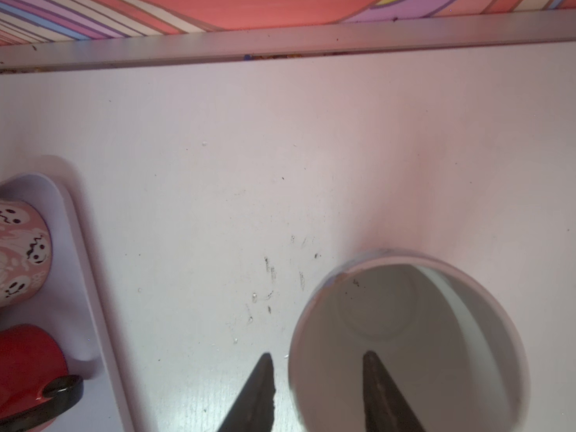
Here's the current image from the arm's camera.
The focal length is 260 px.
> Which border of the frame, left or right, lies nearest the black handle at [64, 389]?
Left.
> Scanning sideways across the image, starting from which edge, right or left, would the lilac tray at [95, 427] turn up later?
Right.
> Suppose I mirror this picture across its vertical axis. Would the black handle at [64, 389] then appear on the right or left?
Right.
